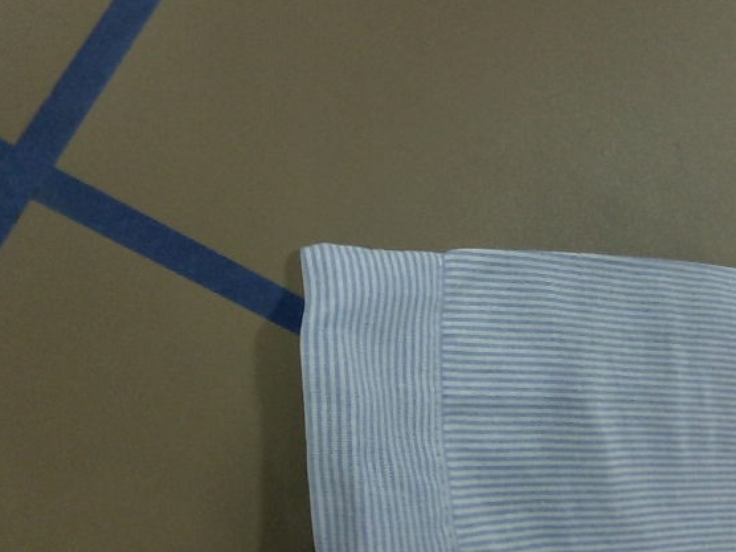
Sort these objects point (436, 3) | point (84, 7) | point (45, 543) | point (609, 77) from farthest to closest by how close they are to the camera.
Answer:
point (609, 77) → point (436, 3) → point (84, 7) → point (45, 543)

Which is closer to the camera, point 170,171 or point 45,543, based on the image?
point 45,543

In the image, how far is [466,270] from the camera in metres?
0.187

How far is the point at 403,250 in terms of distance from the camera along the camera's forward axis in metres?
0.183

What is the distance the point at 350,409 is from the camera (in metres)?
0.160

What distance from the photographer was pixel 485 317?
0.613 feet

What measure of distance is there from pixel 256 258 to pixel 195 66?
0.055m

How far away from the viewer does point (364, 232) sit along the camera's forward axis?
0.589 ft

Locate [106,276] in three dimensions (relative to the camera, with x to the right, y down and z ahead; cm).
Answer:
(-6.5, 0.0, 15.2)

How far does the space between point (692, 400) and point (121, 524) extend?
184 mm

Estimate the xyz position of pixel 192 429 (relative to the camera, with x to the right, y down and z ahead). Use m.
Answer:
(-0.044, 0.039, 0.155)

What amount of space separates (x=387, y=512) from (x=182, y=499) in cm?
5.2

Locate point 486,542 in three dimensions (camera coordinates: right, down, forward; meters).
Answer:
(0.033, 0.075, 0.173)

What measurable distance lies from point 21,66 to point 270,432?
4.41 inches

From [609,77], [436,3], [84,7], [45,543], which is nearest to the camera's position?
[45,543]

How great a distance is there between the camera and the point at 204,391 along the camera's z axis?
0.157 metres

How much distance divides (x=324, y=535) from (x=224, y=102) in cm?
11.8

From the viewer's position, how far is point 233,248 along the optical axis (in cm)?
16.5

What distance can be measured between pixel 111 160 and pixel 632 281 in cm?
16.8

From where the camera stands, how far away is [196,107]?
16.7cm

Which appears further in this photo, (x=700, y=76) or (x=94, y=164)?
(x=700, y=76)

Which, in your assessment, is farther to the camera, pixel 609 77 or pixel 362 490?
pixel 609 77

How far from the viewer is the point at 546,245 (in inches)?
7.97
